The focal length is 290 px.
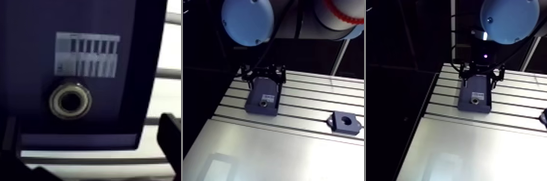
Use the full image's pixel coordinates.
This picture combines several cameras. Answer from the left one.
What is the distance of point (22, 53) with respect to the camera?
21.4 centimetres

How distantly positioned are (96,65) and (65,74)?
0.086ft

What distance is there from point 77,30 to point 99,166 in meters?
0.145

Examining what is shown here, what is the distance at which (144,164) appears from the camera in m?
0.299

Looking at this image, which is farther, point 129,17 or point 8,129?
point 129,17

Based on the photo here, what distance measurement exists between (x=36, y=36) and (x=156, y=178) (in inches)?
8.16

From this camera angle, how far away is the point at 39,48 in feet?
0.704

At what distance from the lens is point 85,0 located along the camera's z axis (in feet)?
0.672

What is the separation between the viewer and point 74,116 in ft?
0.761

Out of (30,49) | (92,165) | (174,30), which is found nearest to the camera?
(30,49)

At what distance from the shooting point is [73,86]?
0.731ft

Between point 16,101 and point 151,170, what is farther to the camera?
point 151,170

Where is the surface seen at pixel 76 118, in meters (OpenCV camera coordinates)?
(-0.012, 0.022, 0.234)

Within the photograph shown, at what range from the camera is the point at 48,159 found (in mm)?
276

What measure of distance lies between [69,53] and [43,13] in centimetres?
3.8

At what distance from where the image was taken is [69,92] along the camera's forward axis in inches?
8.83

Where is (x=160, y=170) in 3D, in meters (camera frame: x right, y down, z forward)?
(0.081, 0.088, 0.307)
